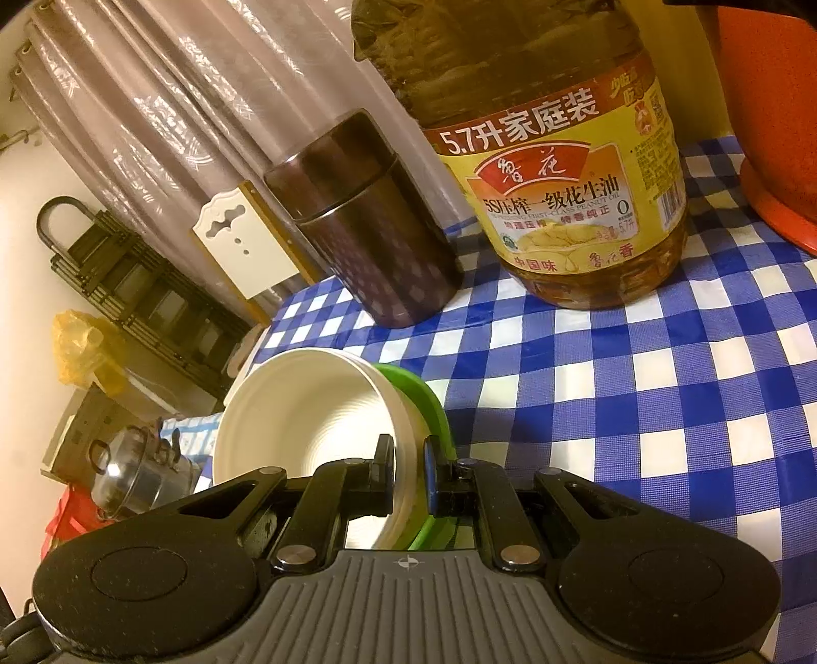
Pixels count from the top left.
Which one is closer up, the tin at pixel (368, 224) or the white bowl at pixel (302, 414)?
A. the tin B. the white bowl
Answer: B
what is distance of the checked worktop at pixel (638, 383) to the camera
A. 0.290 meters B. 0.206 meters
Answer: B
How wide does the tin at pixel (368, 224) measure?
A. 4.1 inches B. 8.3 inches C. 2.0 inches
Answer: A
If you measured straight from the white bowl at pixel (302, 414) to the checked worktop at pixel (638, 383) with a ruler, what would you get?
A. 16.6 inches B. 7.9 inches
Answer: B
